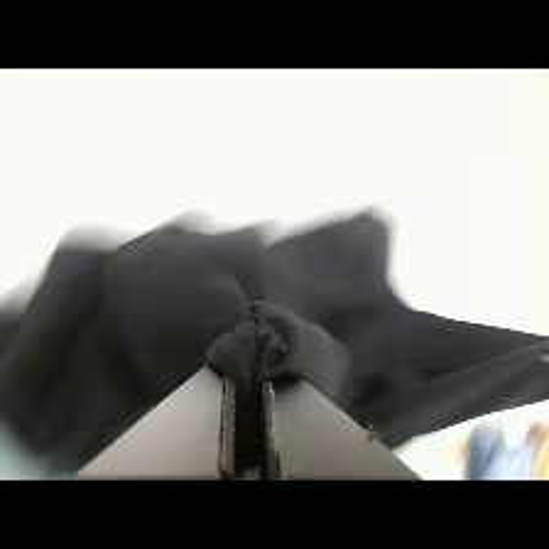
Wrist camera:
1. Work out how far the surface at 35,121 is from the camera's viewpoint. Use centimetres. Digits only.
29.7
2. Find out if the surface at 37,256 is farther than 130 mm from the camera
yes
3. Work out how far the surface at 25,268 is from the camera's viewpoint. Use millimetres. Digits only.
290
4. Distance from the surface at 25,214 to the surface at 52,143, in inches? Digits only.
1.6
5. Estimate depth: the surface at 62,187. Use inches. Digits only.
12.1
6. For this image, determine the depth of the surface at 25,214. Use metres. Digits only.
0.292
